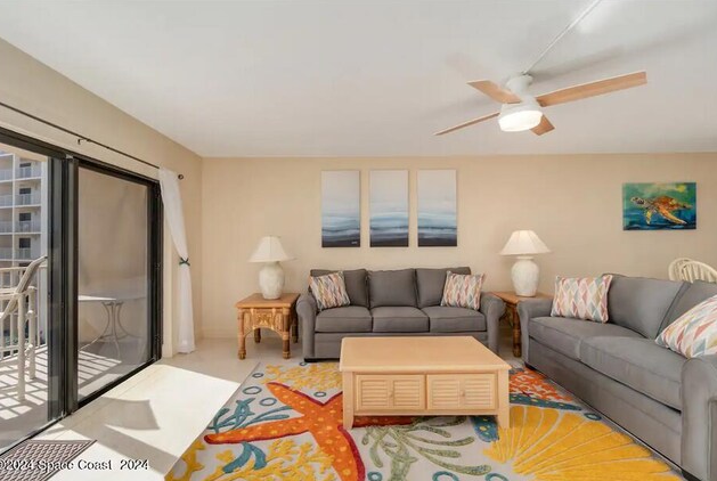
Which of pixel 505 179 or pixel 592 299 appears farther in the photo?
pixel 505 179

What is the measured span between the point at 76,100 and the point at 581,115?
4151 millimetres

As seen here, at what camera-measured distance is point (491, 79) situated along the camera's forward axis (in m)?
2.48

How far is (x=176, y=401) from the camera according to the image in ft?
8.87

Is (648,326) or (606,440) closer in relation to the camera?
(606,440)

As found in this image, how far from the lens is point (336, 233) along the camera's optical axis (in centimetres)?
455

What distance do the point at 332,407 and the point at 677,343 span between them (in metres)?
2.27

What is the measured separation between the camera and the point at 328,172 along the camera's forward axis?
457cm

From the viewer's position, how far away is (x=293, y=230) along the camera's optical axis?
15.0 ft

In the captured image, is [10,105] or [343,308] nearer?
[10,105]

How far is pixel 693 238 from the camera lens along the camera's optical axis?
4539mm

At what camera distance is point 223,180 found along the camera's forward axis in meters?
4.60

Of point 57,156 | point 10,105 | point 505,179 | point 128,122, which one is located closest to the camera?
point 10,105

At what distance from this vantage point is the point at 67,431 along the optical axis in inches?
90.3

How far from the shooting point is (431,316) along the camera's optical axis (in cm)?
365

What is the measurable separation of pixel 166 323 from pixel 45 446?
170 cm

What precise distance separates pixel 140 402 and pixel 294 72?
107 inches

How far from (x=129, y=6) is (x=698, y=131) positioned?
16.7ft

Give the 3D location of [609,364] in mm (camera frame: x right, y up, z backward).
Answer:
(1647, -813, -2318)

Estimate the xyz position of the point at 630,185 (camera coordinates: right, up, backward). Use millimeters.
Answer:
(3506, 711, -4556)

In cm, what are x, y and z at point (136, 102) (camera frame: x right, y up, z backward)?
(-178, 111, -280)

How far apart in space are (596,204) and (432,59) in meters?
3.59

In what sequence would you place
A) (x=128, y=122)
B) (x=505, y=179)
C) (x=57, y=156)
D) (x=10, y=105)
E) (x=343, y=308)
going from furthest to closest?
1. (x=505, y=179)
2. (x=343, y=308)
3. (x=128, y=122)
4. (x=57, y=156)
5. (x=10, y=105)
